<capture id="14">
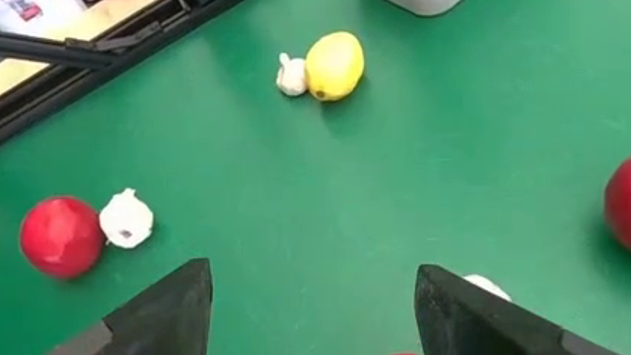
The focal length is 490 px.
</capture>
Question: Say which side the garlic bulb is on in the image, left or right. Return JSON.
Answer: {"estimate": "left"}

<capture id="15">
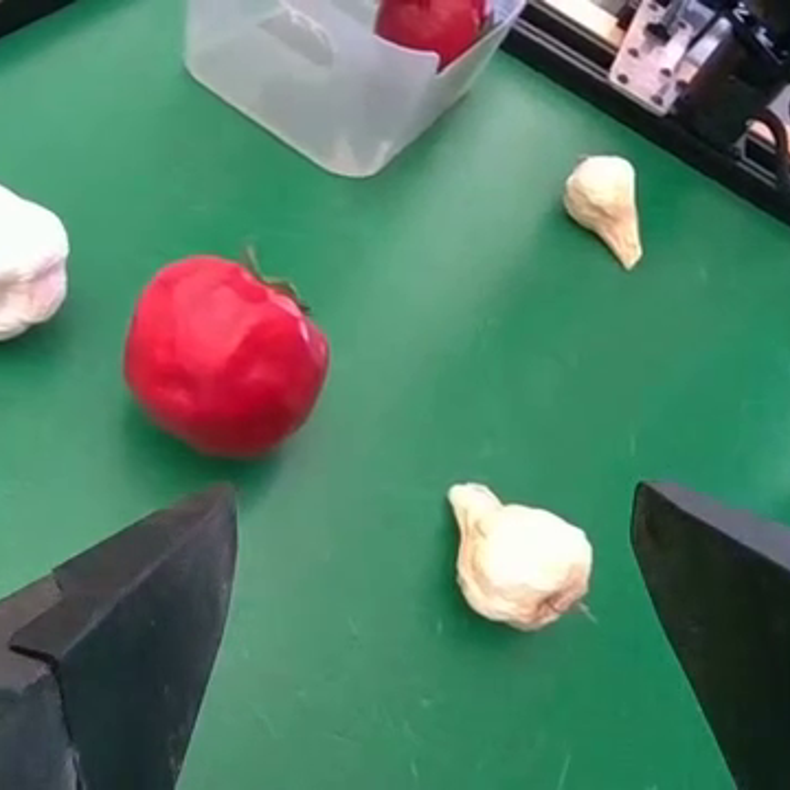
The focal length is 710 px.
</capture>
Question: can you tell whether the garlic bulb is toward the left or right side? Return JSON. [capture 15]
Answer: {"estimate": "right"}

